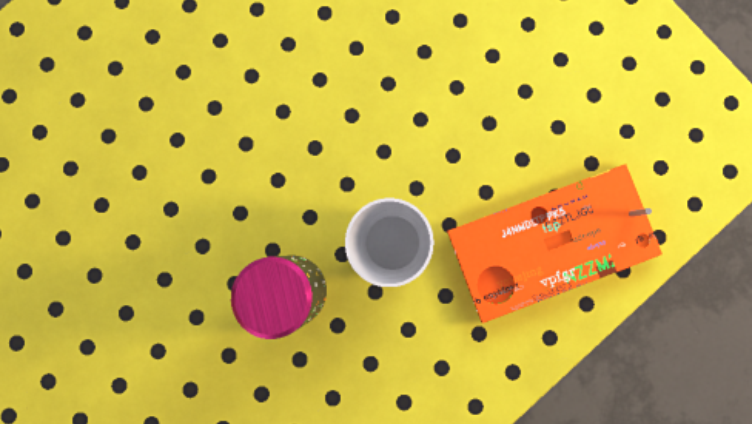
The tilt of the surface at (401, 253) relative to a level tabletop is 0°.
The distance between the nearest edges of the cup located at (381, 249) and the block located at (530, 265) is 0.9 inches.
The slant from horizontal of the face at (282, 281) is 0°.
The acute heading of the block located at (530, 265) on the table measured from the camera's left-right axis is 20°.
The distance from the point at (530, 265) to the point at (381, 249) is 5.5 inches.
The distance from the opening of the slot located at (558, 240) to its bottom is 0.2 inches.
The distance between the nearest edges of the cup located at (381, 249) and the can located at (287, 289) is 1.3 inches.
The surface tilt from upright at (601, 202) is 90°.
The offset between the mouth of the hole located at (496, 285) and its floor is 0.4 inches.
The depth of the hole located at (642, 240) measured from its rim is 0.2 inches.
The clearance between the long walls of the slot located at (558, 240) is 0.4 inches.
